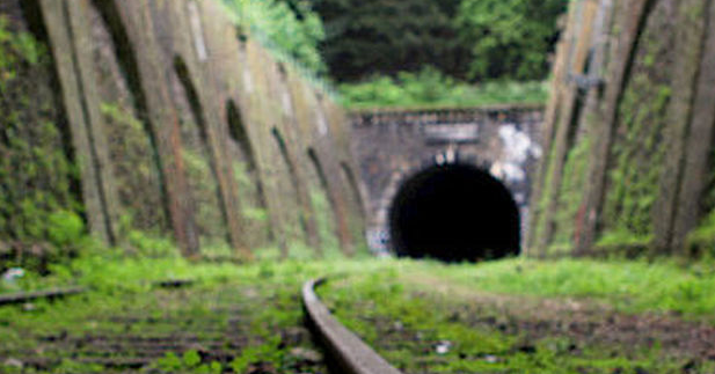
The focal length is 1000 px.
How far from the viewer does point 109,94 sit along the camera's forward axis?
15.1 metres

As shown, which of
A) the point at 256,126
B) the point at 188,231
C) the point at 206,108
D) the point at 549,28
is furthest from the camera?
the point at 549,28

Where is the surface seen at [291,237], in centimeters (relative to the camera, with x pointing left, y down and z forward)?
(171, 131, 2581)

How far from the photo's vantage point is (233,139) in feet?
77.9

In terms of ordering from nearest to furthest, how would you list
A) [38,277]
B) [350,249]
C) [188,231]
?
1. [38,277]
2. [188,231]
3. [350,249]

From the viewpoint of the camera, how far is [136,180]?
1537 cm

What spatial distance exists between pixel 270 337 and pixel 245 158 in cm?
1809

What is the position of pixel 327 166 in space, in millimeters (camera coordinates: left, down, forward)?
(977, -674, 32229)

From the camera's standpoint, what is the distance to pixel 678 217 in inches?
513

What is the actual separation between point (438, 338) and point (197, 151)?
47.5ft

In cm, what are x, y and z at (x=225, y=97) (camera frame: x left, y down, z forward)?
(295, -199, 2224)

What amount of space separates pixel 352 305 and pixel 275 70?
21.0 metres

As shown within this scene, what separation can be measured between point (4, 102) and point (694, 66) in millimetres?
8682

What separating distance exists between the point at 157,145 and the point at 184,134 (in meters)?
2.45

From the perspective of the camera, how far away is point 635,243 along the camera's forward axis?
570 inches

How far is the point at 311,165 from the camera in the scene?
30811 millimetres

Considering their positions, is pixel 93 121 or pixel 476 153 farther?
pixel 476 153

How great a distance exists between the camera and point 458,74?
4643 centimetres

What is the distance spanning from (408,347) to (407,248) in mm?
34618

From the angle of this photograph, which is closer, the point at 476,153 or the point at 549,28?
the point at 476,153

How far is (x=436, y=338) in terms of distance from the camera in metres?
5.62

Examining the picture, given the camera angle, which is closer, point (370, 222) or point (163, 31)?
point (163, 31)

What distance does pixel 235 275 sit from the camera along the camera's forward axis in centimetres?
1398
